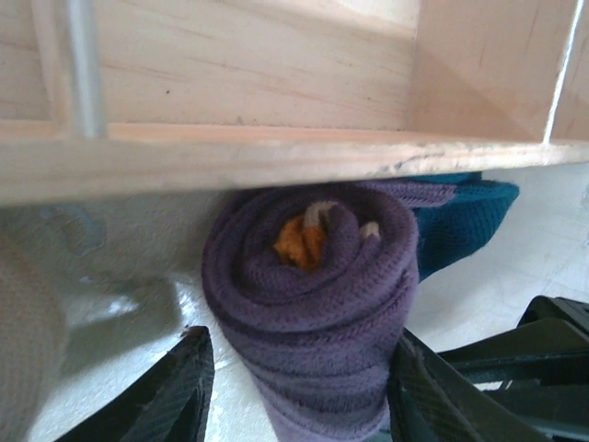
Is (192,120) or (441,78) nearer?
(192,120)

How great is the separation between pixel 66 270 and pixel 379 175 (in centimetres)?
7.3

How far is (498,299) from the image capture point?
0.231 metres

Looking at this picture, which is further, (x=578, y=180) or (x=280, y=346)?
(x=578, y=180)

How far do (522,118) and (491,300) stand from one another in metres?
0.164

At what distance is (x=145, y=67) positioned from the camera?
8.0 centimetres

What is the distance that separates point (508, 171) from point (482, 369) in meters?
0.123

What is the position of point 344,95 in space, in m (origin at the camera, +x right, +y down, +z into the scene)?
(0.017, -0.039, 0.112)

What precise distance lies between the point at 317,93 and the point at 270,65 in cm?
1.7

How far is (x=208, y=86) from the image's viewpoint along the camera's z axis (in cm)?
8.9

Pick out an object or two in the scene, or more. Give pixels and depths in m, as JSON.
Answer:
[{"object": "orange core", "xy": [299, 241], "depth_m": 0.086}]

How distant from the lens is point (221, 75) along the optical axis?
0.090 meters

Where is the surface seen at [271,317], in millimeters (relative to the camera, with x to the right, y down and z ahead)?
(-4, 21, 76)

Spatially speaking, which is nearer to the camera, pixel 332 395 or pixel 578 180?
pixel 332 395

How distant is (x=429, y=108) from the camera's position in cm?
12.1

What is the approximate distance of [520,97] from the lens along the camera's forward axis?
98mm

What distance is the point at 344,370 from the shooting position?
0.257 feet

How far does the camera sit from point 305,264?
0.272ft
